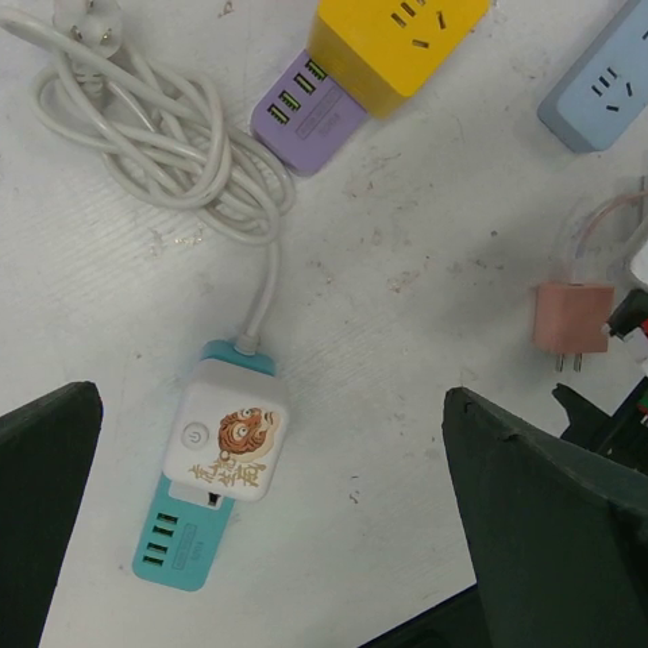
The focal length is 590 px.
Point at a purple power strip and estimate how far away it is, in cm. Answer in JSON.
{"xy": [307, 120], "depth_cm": 32.5}
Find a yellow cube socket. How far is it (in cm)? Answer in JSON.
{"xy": [382, 41], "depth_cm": 26.1}
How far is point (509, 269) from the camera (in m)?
0.380
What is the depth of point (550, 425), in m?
0.405
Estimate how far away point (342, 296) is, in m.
0.377
